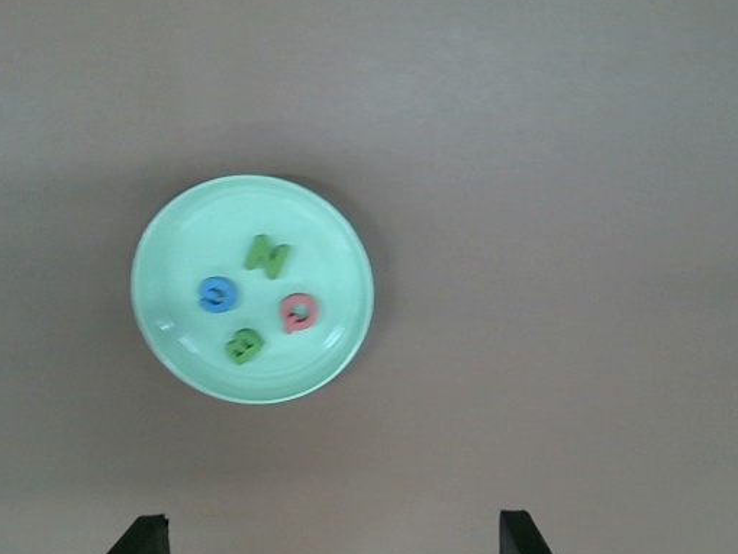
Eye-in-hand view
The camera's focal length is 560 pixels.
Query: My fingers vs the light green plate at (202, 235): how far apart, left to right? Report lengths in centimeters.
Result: Left 12.8cm
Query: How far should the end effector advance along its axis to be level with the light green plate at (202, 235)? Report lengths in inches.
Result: 12.7in
